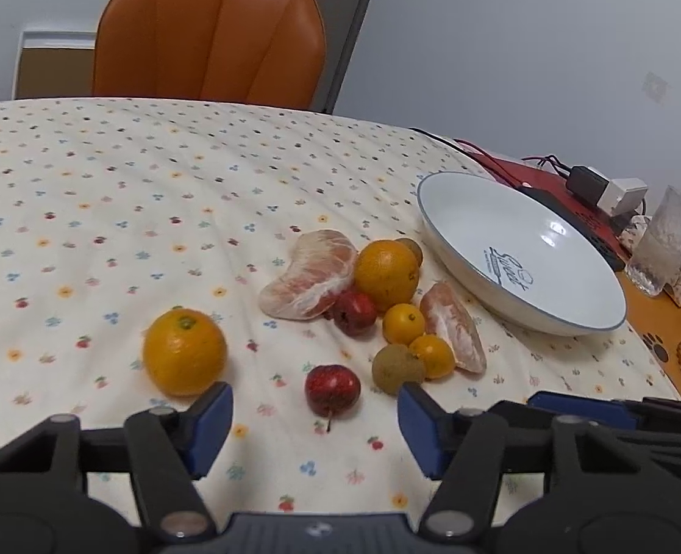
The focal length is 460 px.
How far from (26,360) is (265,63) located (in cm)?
87.4

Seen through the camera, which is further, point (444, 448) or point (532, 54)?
point (532, 54)

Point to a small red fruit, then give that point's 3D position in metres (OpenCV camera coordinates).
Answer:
(333, 390), at (-0.003, 0.052, 0.205)

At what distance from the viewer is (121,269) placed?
24.5 centimetres

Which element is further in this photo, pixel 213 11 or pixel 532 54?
pixel 532 54

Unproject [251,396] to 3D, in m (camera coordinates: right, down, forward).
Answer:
(-0.042, 0.057, 0.209)

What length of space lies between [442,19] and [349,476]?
5.022ft

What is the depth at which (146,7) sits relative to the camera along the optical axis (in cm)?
74.0

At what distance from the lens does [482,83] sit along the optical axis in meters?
1.21

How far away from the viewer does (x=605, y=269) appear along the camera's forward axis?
382 mm

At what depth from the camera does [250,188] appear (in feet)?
1.18

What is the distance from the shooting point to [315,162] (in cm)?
43.4

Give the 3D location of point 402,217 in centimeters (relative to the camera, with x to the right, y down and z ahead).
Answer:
(5.4, -5.2, 39.5)

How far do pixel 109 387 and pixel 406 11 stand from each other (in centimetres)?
173.1

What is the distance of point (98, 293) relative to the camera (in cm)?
22.4

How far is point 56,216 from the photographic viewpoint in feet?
0.85

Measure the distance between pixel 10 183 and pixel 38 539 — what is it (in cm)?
32.2

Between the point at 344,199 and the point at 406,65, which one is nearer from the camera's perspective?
the point at 344,199
